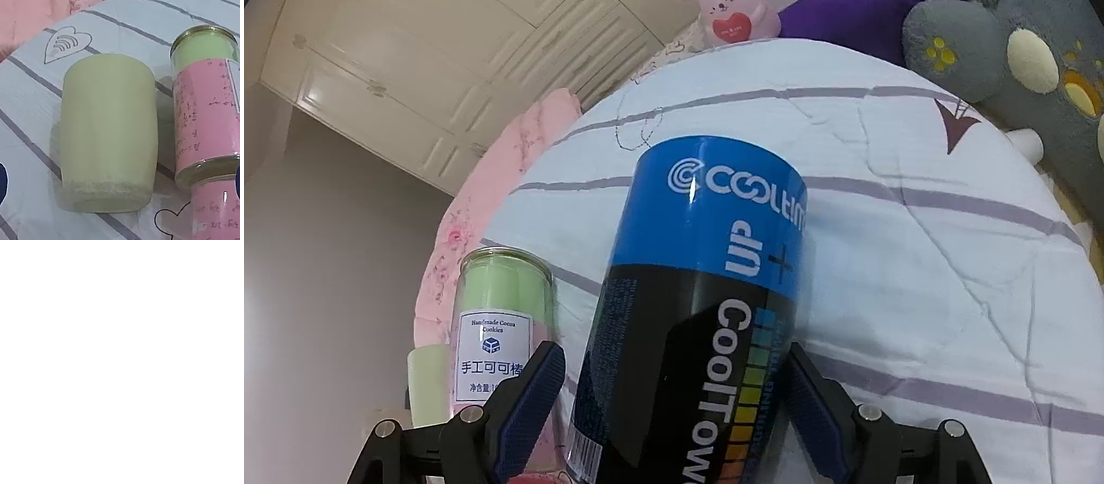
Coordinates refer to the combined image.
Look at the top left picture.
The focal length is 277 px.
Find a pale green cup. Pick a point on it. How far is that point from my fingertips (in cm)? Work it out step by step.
Where the fingertips would meet: at (118, 155), depth ≈ 13.1 cm
Pale green cup: at (105, 131), depth ≈ 18.0 cm
Ahead = object depth − fingertip depth = 18.0 − 13.1 = 4.9 cm
Right of the fingertips ≈ -0.9 cm
Down from the fingertips ≈ -0.3 cm
Distance = √(ahead² + right² + down²) = √(4.9² + (-0.9)² + (-0.3)²) = 5.0 cm
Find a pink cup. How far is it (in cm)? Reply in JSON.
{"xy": [233, 236], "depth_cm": 12.6}
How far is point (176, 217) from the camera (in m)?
0.188
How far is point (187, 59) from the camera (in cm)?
22.2
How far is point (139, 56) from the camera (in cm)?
31.4
